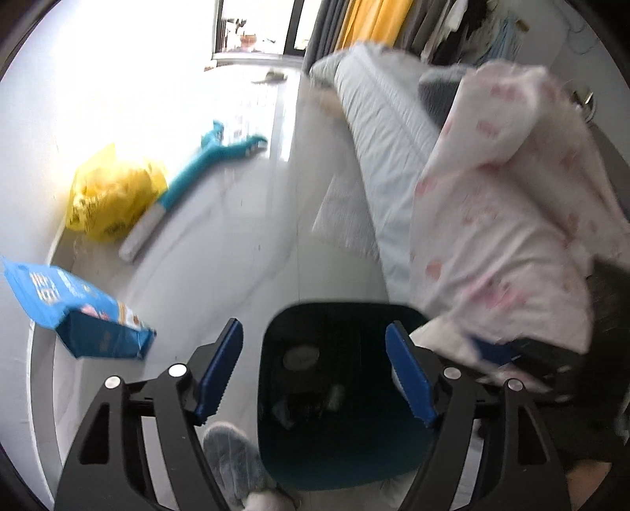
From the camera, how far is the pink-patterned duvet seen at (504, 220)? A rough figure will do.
21 cm
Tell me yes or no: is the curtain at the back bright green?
No, it's yellow.
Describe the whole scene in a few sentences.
A black gripper with blue pads is held over a dark open bin on a shiny, pale marble-look floor. To the left lie a crumpled yellow bag, a blue packet and a teal tool-like object with a light handle. On the right is a bed with pale bedding and a white cover patterned in pink, with a yellow curtain and hanging clothes in the background.
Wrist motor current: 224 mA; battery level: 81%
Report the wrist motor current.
224 mA
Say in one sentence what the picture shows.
It shows a bedroom seen from a gripper's camera, with a dark bin between the jaws, a bed on the right and a few colourful items on the floor to the left.
